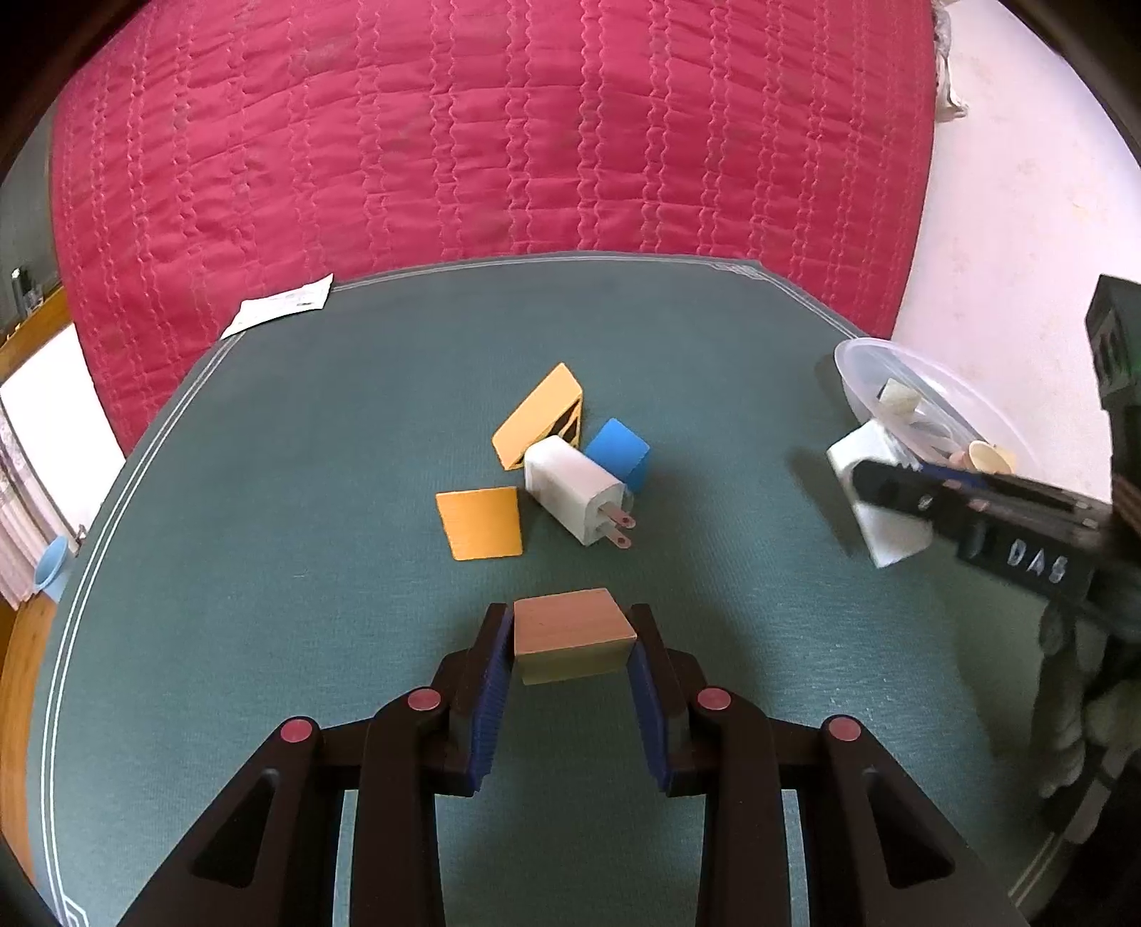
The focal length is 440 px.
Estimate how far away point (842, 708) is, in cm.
13.8
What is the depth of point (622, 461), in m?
0.205
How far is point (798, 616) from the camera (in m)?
0.168
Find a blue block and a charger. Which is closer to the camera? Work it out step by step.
Blue block: pixel (615, 448), depth ≈ 20.6 cm
Charger: pixel (568, 484), depth ≈ 17.8 cm
Depths: 17.8 < 20.6
Closer: charger
